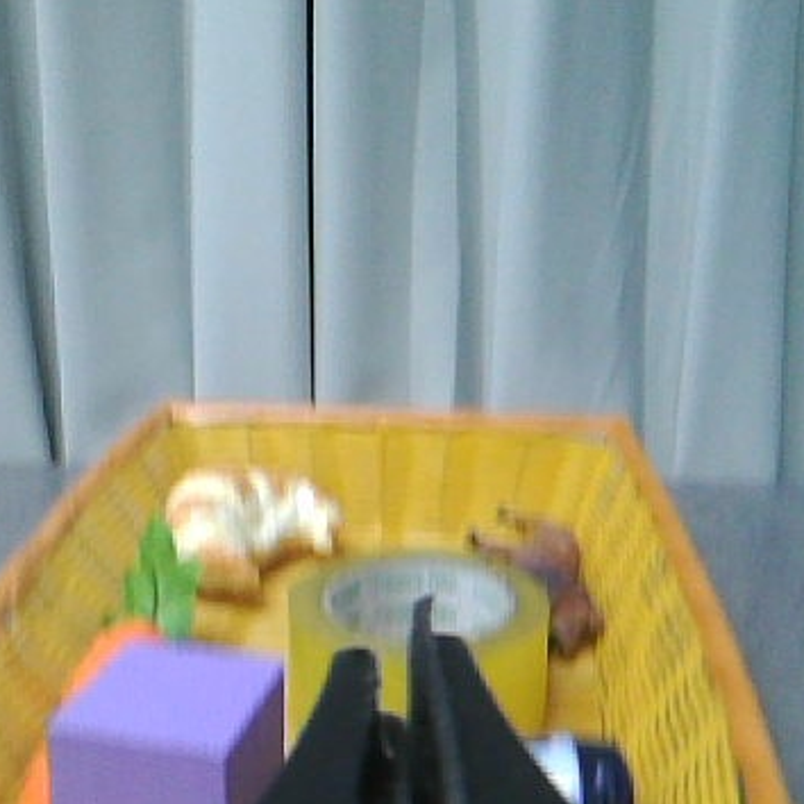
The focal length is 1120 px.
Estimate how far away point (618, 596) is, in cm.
52.8
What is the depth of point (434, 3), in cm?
73.5
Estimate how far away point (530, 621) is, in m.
0.451
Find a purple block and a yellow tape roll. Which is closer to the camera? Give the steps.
Purple block: at (169, 743), depth ≈ 34.3 cm
Yellow tape roll: at (355, 603), depth ≈ 49.8 cm
Depths: 34.3 < 49.8
Closer to the camera: purple block
